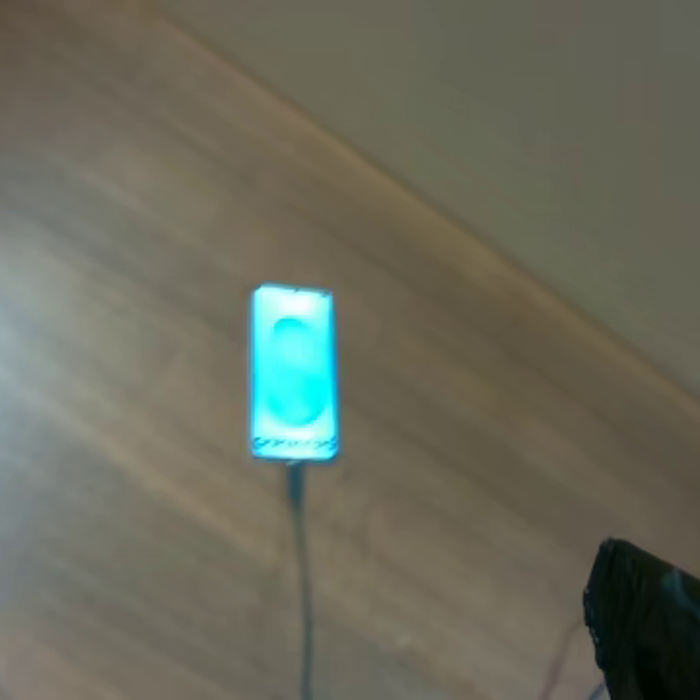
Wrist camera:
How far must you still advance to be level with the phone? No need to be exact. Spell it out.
Forty centimetres.
